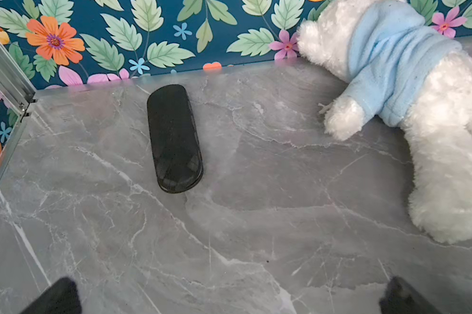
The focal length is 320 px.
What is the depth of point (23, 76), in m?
0.547
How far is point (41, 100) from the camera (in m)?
0.527
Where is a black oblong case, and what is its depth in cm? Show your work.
Position in the image: (174, 138)
Edge pixels: (150, 143), (197, 134)
Span in pixels = sqrt((197 - 150)^2 + (143 - 134)^2) = 48 px
Real span: about 6.1 cm
Depth = focal length * real span / span in pixels = 320 * 6.1 / 48 = 40.7 cm
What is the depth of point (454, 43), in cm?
34.0
